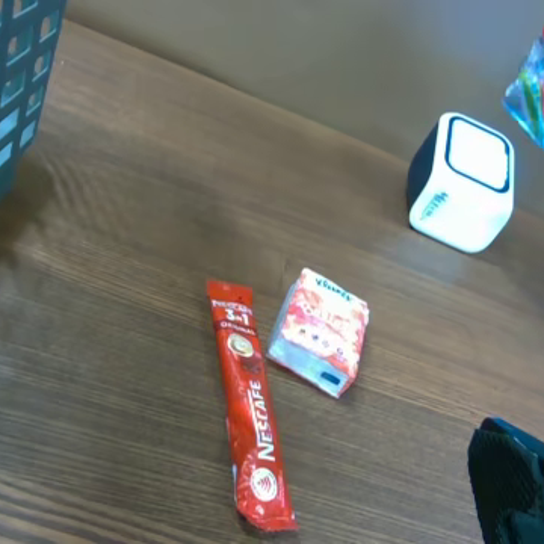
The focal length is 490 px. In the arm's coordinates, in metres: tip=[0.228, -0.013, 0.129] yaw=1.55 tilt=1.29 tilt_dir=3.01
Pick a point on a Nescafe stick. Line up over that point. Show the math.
Nescafe stick: at (247, 407)
Going straight down, the gripper lands: below the image
Error right in the image ≈ 0.058 m
Error up in the image ≈ 0.096 m
Image right, in the arm's axes = (cos(yaw), sin(yaw)) = (cos(1.55), sin(1.55)) = (0.021, 1.000)
Image up, in the arm's axes = (-sin(yaw), cos(yaw)) = (-1.000, 0.021)
Move = error right * image right + error up * image up = 0.058 * (0.021, 1.000) + 0.096 * (-1.000, 0.021) = (-0.095, 0.060) m
Target = tip + move = (0.228, -0.013) + (-0.095, 0.060) = (0.133, 0.047) m
Distance to move = sqrt((-0.095)^2 + 0.060^2) = 0.112 m
Lined up before the move (within 0.02 m)? 0.112 >= 0.02, so no
